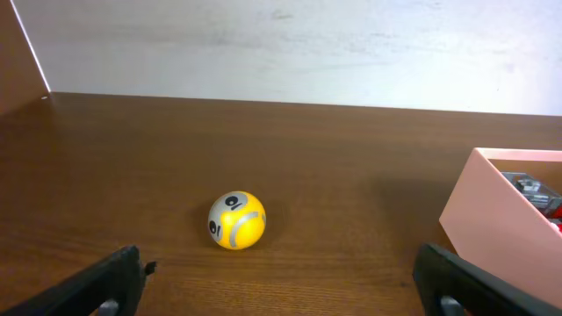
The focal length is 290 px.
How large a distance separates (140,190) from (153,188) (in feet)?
0.051

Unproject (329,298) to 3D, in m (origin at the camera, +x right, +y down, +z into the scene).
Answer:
(0.043, 0.127, 0.257)

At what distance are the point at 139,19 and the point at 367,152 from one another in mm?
501

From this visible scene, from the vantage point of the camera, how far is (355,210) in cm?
35.3

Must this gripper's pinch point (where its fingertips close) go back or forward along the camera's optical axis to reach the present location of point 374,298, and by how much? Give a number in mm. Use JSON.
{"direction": "forward", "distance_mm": 162}

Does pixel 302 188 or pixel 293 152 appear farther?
pixel 293 152

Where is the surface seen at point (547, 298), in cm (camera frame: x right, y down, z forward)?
(18.3, 9.6, 19.5)

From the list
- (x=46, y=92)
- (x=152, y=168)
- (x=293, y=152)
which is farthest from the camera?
(x=46, y=92)

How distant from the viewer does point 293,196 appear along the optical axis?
0.371 metres

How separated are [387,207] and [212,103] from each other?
0.419m

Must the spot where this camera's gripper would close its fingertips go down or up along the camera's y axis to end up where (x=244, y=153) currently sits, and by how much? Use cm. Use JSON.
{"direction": "up", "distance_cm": 4.3}

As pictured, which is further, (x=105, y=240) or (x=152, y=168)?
(x=152, y=168)

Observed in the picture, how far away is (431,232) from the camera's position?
326mm

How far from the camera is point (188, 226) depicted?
1.056ft

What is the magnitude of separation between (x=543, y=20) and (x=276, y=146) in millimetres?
533

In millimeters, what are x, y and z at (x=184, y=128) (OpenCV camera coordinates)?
(-176, -54, 513)

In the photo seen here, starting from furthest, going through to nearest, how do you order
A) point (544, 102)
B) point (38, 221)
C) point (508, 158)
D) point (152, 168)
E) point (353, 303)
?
point (544, 102) > point (152, 168) > point (38, 221) > point (508, 158) > point (353, 303)

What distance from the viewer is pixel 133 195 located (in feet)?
1.190

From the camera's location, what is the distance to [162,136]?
0.487 metres

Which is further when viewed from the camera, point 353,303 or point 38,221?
point 38,221

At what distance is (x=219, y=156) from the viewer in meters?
0.443

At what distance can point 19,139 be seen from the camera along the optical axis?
0.469 metres

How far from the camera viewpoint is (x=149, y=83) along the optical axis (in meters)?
0.619

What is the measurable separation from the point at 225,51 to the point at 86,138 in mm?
299

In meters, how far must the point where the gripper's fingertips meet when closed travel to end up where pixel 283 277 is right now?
0.195

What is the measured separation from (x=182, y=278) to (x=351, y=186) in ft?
0.780

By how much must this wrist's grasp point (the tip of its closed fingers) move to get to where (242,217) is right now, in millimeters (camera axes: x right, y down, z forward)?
(-36, 21, 174)
